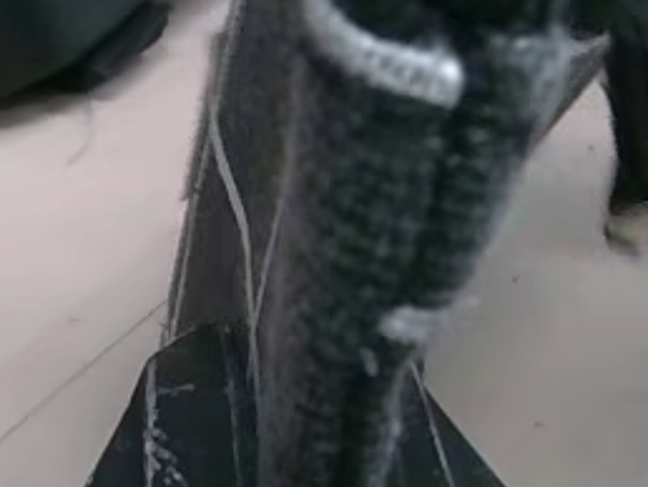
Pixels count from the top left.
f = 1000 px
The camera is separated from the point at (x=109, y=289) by 28 cm.
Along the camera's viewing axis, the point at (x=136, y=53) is 41 cm out.
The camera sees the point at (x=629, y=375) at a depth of 22 cm.
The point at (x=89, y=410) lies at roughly 23 cm from the camera.
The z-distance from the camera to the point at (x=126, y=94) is 40 cm.
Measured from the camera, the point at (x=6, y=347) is 26 cm away.
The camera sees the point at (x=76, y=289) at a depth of 28 cm.
